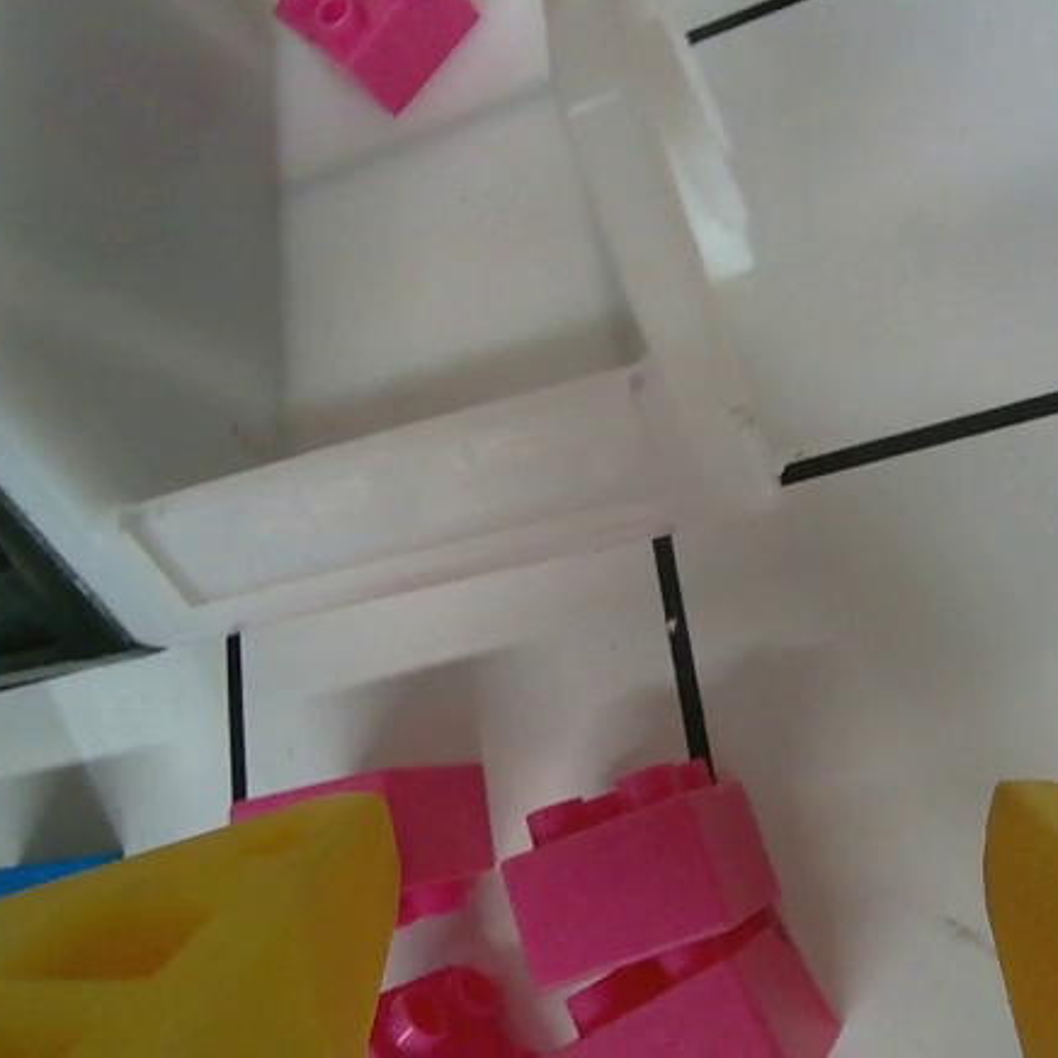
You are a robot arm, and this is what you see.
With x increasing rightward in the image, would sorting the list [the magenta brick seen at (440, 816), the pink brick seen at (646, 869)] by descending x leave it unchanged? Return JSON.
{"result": "no"}
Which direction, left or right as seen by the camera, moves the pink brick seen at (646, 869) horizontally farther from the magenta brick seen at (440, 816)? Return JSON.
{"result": "right"}
